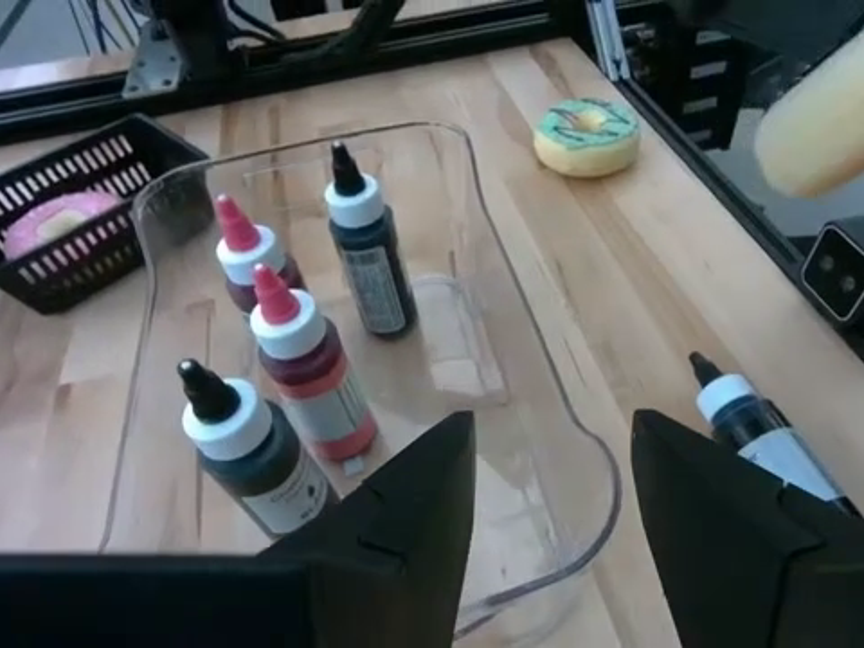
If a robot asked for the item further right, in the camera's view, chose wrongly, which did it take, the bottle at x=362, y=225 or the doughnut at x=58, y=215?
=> the doughnut
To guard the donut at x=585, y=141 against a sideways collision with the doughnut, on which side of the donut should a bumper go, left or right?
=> left
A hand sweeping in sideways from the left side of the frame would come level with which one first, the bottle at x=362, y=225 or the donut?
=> the bottle
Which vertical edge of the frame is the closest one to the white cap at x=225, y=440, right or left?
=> left
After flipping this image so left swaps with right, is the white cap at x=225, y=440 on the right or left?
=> right
